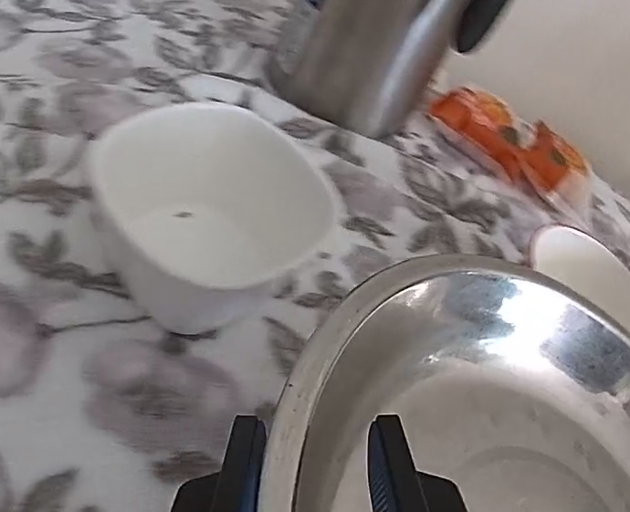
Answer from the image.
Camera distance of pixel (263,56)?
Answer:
The camera is 45.1 centimetres from pixel (263,56).
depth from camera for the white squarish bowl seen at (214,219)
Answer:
The depth is 31.8 centimetres.
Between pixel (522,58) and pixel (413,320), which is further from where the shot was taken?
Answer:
Farther: pixel (522,58)
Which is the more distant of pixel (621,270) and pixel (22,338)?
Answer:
Pixel (621,270) is the farther one.
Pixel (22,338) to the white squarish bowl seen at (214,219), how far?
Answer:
My estimate is 12.9 centimetres.
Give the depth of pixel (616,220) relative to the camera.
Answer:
Somewhere near 51.3 centimetres.
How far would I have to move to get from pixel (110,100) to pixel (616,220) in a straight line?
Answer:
Roughly 47.7 centimetres.
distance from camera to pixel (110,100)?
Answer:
About 33.0 centimetres from the camera.
